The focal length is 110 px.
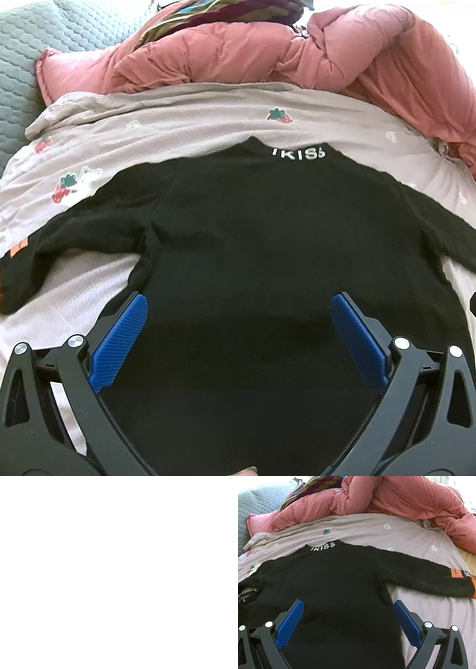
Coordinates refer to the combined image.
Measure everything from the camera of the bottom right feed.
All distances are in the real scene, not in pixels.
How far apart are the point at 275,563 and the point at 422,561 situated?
0.52 metres

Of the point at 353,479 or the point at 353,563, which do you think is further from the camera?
the point at 353,479

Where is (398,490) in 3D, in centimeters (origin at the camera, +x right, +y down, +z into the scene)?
(20.1, -37.4, 38.2)

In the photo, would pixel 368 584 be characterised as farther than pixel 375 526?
No

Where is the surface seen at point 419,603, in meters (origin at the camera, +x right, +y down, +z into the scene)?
(0.132, 0.066, 0.202)

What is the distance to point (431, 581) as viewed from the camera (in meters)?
0.23

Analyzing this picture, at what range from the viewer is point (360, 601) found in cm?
22.3

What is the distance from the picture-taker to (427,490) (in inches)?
11.40

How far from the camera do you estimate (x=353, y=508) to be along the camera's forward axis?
0.50 metres

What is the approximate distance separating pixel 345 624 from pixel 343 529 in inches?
17.03

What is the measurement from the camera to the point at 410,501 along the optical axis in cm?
39.9

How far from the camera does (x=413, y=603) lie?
205 millimetres

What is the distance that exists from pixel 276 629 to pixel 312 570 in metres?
0.26

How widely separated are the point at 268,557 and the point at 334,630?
0.47m

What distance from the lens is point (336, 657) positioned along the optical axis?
5.37 inches

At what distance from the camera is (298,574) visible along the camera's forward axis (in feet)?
0.97

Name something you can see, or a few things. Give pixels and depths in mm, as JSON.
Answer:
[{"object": "striped cloth", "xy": [320, 482], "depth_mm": 486}, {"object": "bunched pink duvet", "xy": [395, 493], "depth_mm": 422}]

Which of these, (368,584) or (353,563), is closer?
(368,584)
